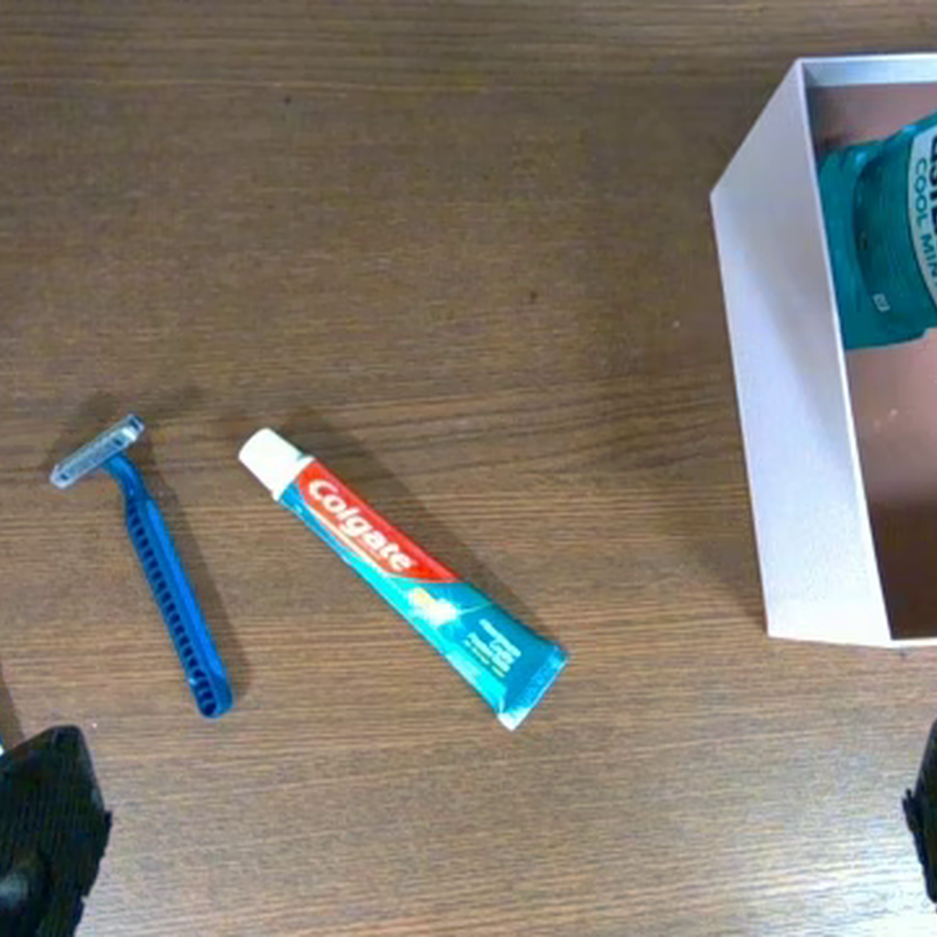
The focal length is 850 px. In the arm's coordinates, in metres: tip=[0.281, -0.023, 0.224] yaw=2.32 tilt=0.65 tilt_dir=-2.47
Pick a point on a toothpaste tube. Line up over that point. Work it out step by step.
Toothpaste tube: pixel (493, 649)
Where the gripper would land: (474, 674)
Gap right in the picture ≈ 0.007 m
Gap up in the picture ≈ 0.009 m
Picture right, in the arm's axes = (cos(yaw), sin(yaw)) = (cos(2.32), sin(2.32)) = (-0.681, 0.732)
Picture up, in the arm's axes = (-sin(yaw), cos(yaw)) = (-0.732, -0.681)
Move = gap right × picture right + gap up × picture up = 0.007 × (-0.681, 0.732) + 0.009 × (-0.732, -0.681) = (-0.011, -0.001) m
Target = tip + move = (0.281, -0.023) + (-0.011, -0.001) = (0.270, -0.024) m
Length of the move = √((-0.011)² + (-0.001)²) = 0.011 m
Lined up already (within 0.02 m)? 0.011 < 0.02, so yes
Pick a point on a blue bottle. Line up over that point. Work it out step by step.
Blue bottle: pixel (925, 277)
Where the gripper would land: (474, 674)
Gap right in the picture ≈ 0.136 m
Gap up in the picture ≈ 0.125 m
Picture right, in the arm's axes = (cos(yaw), sin(yaw)) = (cos(2.32), sin(2.32)) = (-0.681, 0.732)
Picture up, in the arm's axes = (-sin(yaw), cos(yaw)) = (-0.732, -0.681)
Move = gap right × picture right + gap up × picture up = 0.136 × (-0.681, 0.732) + 0.125 × (-0.732, -0.681) = (-0.184, 0.014) m
Target = tip + move = (0.281, -0.023) + (-0.184, 0.014) = (0.097, -0.009) m
Length of the move = √((-0.184)² + 0.014²) = 0.185 m
Lined up already (within 0.02 m)? 0.185 ≥ 0.02, so no
